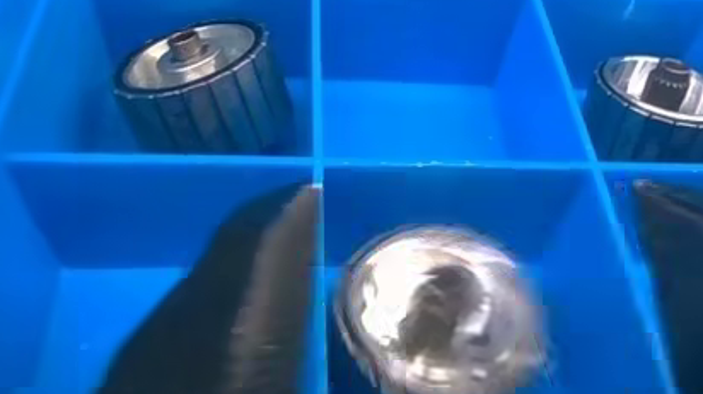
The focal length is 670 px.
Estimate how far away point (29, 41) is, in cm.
11.2
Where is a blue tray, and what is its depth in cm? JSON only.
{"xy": [24, 236], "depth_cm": 11.0}
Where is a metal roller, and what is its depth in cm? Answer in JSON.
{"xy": [203, 89], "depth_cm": 12.7}
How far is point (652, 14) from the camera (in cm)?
16.7
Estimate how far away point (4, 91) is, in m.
0.103
